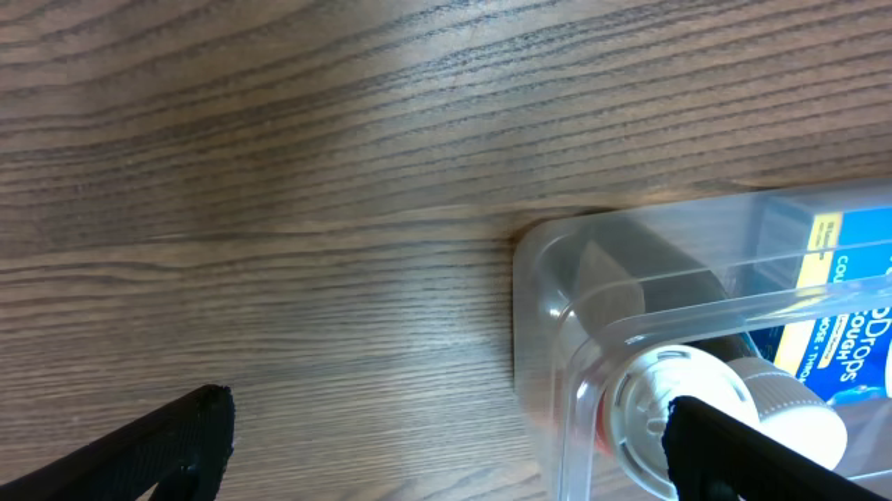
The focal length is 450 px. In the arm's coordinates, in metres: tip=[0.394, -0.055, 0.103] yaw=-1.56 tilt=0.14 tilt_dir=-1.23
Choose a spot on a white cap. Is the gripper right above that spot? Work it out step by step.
White cap: pixel (803, 425)
Going straight down, the gripper lands at: (411, 228)
Gap right in the image: about 0.087 m
Gap up in the image: about -0.012 m
Image right, in the arm's axes = (cos(yaw), sin(yaw)) = (cos(-1.56), sin(-1.56)) = (0.011, -1.000)
Image up, in the arm's axes = (-sin(yaw), cos(yaw)) = (1.000, 0.011)
Move = gap right * image right + gap up * image up = 0.087 * (0.011, -1.000) + (-0.012) * (1.000, 0.011) = (-0.011, -0.087) m
New position = tip + move = (0.394, -0.055) + (-0.011, -0.087) = (0.383, -0.142) m
Distance to move = sqrt((-0.011)^2 + (-0.087)^2) = 0.088 m
Lined up (within 0.02 m)? 0.088 >= 0.02, so no
